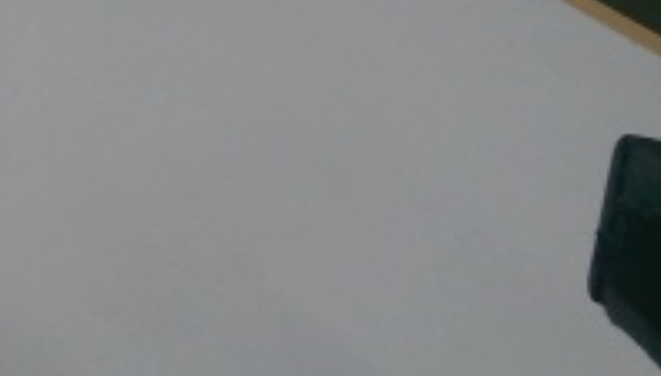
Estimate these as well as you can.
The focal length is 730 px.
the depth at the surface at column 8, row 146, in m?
Approximately 0.185 m.
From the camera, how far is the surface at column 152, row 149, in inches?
It's roughly 8.2 in from the lens.
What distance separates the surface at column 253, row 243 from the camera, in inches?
It's 7.8 in away.
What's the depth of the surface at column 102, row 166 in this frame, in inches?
The surface at column 102, row 166 sits about 7.7 in away.
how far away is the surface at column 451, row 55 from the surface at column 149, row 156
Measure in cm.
Somewhere around 16.6 cm.
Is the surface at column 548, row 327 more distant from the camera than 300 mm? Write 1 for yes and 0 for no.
0
